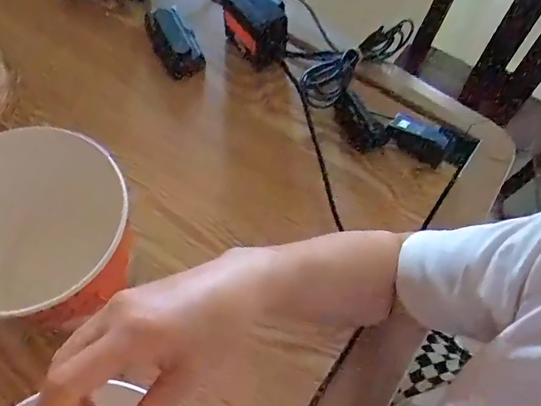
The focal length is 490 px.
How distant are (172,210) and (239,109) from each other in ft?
0.502

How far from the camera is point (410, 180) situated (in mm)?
570

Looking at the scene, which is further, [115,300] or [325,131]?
[325,131]

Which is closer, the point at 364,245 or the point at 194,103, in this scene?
the point at 364,245

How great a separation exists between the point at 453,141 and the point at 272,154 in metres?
0.207

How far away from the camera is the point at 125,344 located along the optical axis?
24.3 centimetres

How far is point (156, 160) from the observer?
0.576 metres

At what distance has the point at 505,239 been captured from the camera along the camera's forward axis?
0.344m

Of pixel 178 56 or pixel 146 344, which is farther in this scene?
pixel 178 56

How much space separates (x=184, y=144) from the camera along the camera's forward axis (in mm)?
585

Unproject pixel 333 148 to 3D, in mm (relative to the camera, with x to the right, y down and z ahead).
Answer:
(75, -64, 584)

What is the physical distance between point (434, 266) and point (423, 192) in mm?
202

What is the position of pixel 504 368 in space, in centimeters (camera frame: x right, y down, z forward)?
(14.7, 10.4, 31.2)

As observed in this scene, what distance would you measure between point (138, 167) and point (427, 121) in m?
0.349

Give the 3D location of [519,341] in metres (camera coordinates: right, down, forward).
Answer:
(0.153, 0.085, 0.304)

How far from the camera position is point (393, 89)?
641 mm

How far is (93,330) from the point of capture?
9.98 inches

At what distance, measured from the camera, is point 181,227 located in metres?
0.548

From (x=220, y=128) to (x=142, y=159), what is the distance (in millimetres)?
99

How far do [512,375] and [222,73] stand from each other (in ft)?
1.576

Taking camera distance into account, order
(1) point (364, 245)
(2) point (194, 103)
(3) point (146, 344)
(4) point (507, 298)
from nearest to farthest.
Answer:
(3) point (146, 344) → (4) point (507, 298) → (1) point (364, 245) → (2) point (194, 103)

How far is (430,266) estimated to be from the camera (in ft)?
1.242

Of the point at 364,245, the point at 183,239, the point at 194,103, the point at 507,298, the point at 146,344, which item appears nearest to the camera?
the point at 146,344
